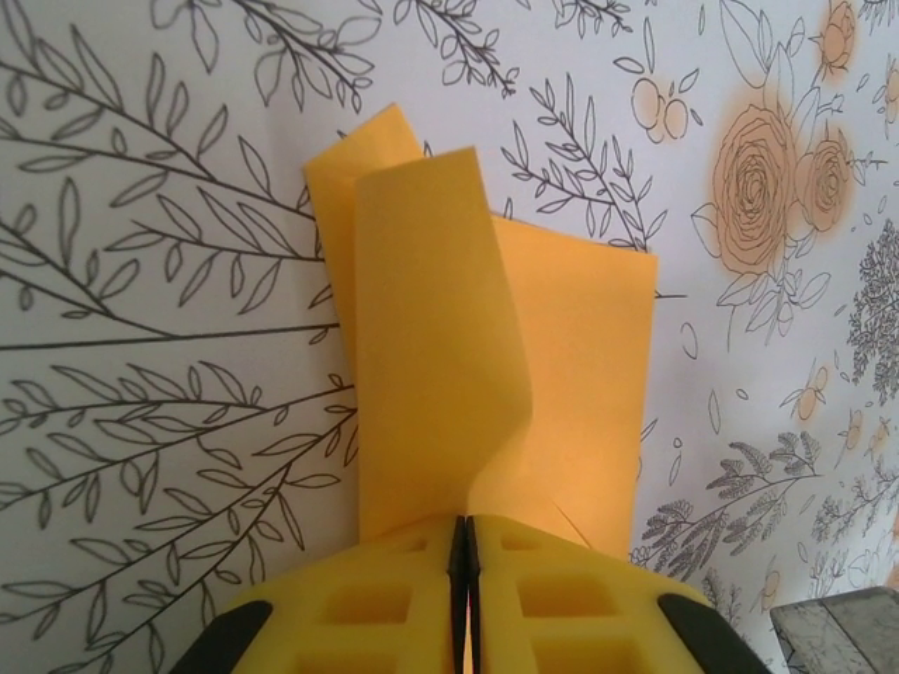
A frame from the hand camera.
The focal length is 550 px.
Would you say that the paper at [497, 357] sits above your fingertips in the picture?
yes
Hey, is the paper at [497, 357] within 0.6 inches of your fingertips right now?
no
